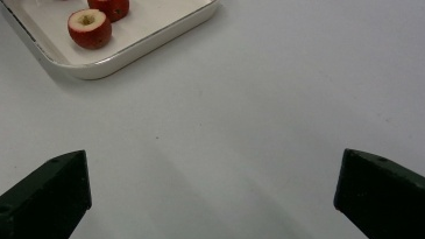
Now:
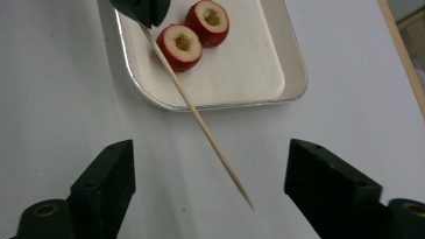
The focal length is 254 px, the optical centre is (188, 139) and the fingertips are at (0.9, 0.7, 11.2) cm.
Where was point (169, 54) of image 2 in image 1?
[78, 32]
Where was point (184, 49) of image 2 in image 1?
[90, 23]
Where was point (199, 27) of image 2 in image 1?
[98, 4]
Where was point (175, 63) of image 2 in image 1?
[89, 37]
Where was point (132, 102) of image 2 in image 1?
[74, 85]
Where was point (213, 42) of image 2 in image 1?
[120, 9]
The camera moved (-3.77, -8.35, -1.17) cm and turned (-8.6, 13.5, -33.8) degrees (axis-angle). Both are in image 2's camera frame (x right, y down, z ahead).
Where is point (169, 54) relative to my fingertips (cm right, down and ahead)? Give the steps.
Same point in image 1: (78, 32)
Lens distortion: small
Without the rotation = (78, 32) rotated by (8.6, -13.5, 33.8) degrees = (99, -104)
Shift in y = -104 - 54 = -158 px
Pixels from centre = -104 - 139 = -243 px
Depth = (focal length * move down - pixels from centre * move ahead) / shift = (254 * (-8.35) - (-243) * (-1.17)) / (-158) = (-2120.9 - 284.31) / (-158) = -2405.21 / (-158) = 15.2 cm
Right of the camera = (x - centre x) * depth / focal length = (169 - 188) * 15.2 / 254 = -1.1 cm
Down from the camera = (y - centre y) * depth / focal length = (54 - 139) * 15.2 / 254 = -5.1 cm
From the fingertips = (right, down, depth) - fingertips = (-1.1, -5.1, 15.2) - (0.9, 0.7, 11.2) = (-2.0, -5.8, 4.0) cm
Between the fingers? no
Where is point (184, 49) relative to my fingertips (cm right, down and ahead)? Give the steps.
Same point in image 1: (90, 23)
Lens distortion: small
Without the rotation = (90, 23) rotated by (8.6, -13.5, 33.8) degrees = (118, -102)
Shift in y = -102 - 49 = -151 px
Pixels from centre = -102 - 139 = -241 px
Depth = (focal length * move down - pixels from centre * move ahead) / shift = (254 * (-8.35) - (-241) * (-1.17)) / (-151) = (-2120.9 - 281.97) / (-151) = -2402.87 / (-151) = 15.9 cm
Right of the camera = (x - centre x) * depth / focal length = (184 - 188) * 15.9 / 254 = -0.3 cm
Down from the camera = (y - centre y) * depth / focal length = (49 - 139) * 15.9 / 254 = -5.6 cm
From the fingertips = (right, down, depth) - fingertips = (-0.3, -5.6, 15.9) - (0.9, 0.7, 11.2) = (-1.2, -6.3, 4.7) cm
Between the fingers? no
